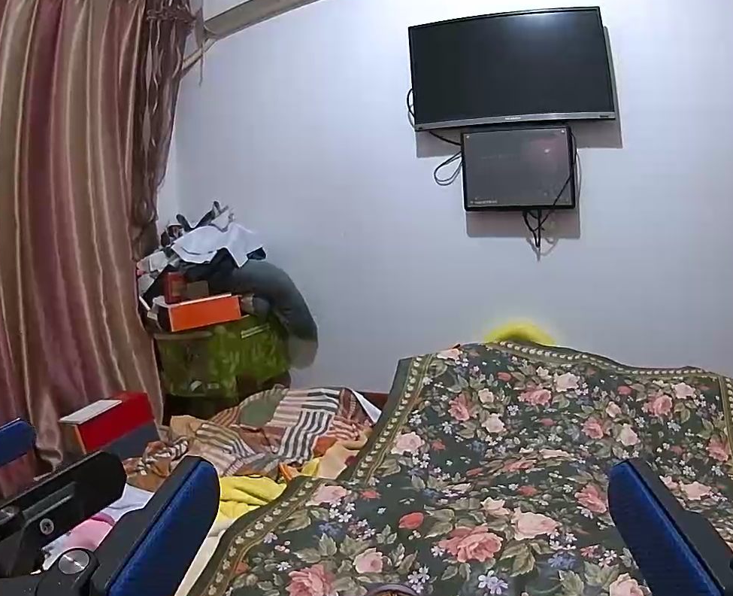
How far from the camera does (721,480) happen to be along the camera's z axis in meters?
0.568

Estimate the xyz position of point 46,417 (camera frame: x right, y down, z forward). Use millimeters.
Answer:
(-1288, 437, 1484)

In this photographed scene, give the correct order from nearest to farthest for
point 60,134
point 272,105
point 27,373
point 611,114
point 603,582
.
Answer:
1. point 603,582
2. point 611,114
3. point 27,373
4. point 60,134
5. point 272,105

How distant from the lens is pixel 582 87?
134.6 centimetres

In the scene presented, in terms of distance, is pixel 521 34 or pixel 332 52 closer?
pixel 521 34

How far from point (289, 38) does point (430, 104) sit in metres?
0.817

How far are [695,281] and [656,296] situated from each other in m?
0.158

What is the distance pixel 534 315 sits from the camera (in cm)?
162.2

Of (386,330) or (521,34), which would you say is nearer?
(521,34)

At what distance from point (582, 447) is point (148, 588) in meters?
0.785

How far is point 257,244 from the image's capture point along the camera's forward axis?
6.348ft

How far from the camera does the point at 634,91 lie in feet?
4.307

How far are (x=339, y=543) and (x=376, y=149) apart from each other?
5.196ft

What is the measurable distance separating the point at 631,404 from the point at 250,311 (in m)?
1.434

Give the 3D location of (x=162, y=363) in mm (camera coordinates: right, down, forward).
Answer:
(-881, 264, 1854)

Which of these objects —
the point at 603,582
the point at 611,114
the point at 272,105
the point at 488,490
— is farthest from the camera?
the point at 272,105

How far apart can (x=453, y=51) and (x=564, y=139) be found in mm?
522

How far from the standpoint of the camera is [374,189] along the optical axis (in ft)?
5.970

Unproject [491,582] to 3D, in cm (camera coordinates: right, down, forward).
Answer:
(11.0, 25.9, 35.6)

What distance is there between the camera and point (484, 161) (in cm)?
153.8

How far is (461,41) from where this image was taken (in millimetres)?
1499

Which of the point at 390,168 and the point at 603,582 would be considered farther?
the point at 390,168

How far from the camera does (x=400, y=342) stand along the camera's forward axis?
188.3 cm
